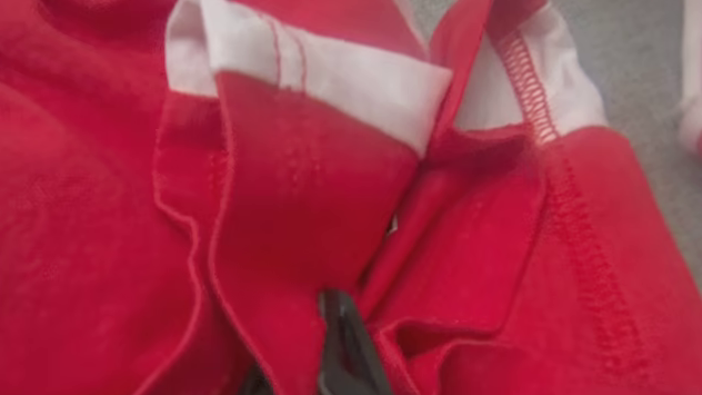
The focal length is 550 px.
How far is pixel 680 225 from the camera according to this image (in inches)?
4.17

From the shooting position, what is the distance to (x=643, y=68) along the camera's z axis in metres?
0.130

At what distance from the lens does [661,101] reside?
0.123 m

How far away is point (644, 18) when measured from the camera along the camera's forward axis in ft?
0.456

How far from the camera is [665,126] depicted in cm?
11.9

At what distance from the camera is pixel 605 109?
126 mm
